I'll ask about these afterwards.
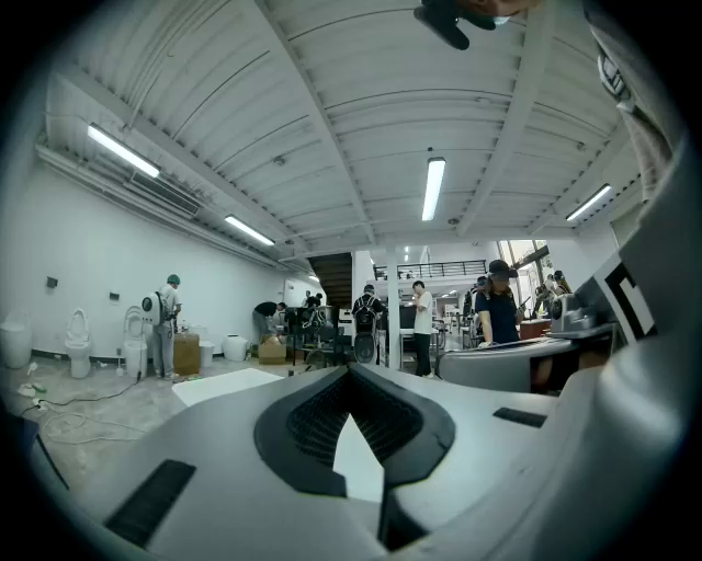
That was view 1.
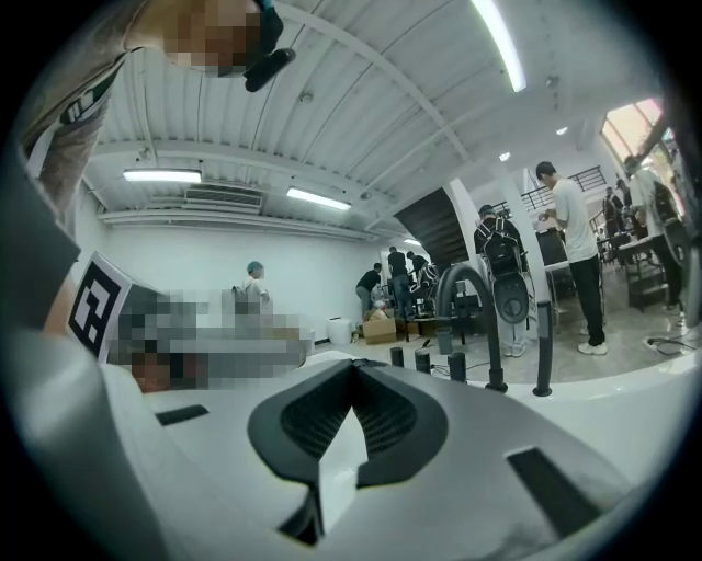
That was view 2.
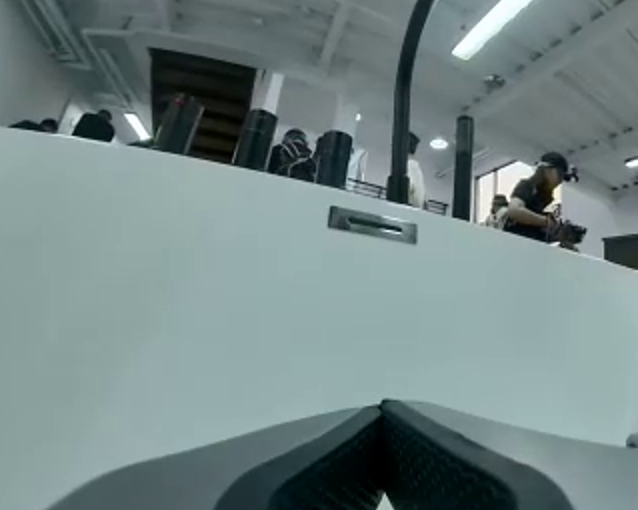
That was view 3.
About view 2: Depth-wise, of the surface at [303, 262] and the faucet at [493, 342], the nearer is the faucet at [493, 342].
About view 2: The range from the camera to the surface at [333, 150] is 2.0 metres.
